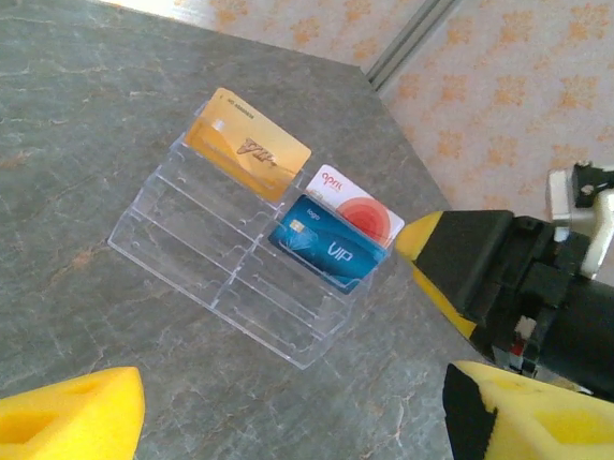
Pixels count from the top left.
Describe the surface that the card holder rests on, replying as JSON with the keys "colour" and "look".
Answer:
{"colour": "grey", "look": "stone-like with pale veins"}
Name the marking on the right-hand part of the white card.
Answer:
Red and pink concentric circles
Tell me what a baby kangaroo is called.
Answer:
A baby kangaroo is called a joey.
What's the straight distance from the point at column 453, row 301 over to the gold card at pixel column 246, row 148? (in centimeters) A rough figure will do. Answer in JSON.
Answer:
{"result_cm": 21}
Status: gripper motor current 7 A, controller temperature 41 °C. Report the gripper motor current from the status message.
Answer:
7 A
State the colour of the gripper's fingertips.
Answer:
The gripper's fingertips are yellow.
